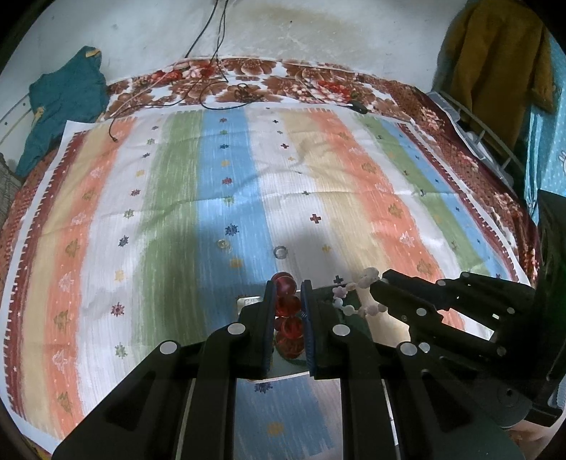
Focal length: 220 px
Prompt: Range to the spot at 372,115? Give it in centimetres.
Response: About 73.2 cm.

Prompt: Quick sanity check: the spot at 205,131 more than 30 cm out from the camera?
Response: Yep.

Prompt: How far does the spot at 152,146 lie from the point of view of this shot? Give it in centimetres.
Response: About 44.3 cm.

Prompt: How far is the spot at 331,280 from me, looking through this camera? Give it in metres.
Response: About 0.321 m.

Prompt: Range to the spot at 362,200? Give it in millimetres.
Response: About 431 mm.

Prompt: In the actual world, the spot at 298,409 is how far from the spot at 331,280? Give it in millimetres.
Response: About 192 mm.

